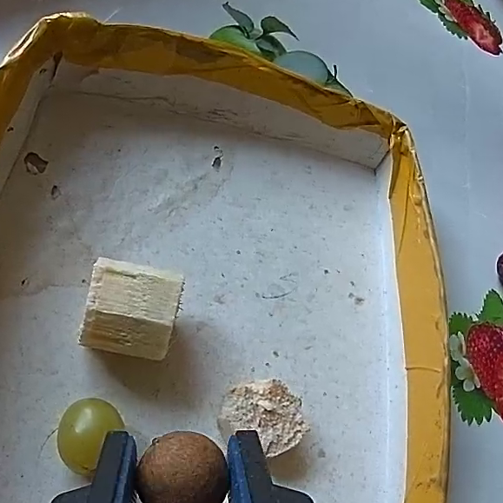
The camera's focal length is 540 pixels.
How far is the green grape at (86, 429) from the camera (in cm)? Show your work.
Real span ≈ 2.5 cm
Edge pixels: (64, 462), (106, 401)
Apparent span = √((106 − 64)² + (462 − 401)²) = 74 px
Depth = focal length × real span ÷ apparent span = 540 × 2.5 ÷ 74 = 18.2 cm
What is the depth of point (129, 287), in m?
0.180
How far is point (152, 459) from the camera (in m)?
0.111
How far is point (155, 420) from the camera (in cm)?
19.4
